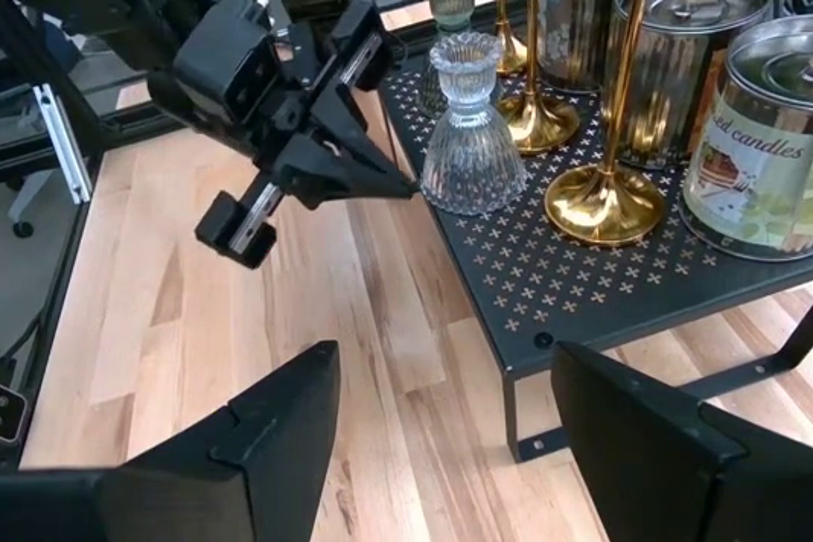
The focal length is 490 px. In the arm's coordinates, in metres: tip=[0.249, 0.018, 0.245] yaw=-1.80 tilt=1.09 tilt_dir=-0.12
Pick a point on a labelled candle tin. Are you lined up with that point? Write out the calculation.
Labelled candle tin: at (786, 137)
Where the gripper would land, going straight down: below the image
Error right in the image ≈ 0.140 m
Error up in the image ≈ 0.121 m
Image right, in the arm's axes = (cos(yaw), sin(yaw)) = (cos(-1.80), sin(-1.80)) = (-0.227, -0.974)
Image up, in the arm's axes = (-sin(yaw), cos(yaw)) = (0.974, -0.227)
Move = error right × image right + error up × image up = 0.140 × (-0.227, -0.974) + 0.121 × (0.974, -0.227) = (0.086, -0.164) m
Target = tip + move = (0.249, 0.018) + (0.086, -0.164) = (0.335, -0.146) m
Distance to move = √(0.086² + (-0.164)²) = 0.185 m
Lined up (within 0.02 m)? 0.185 ≥ 0.02, so no
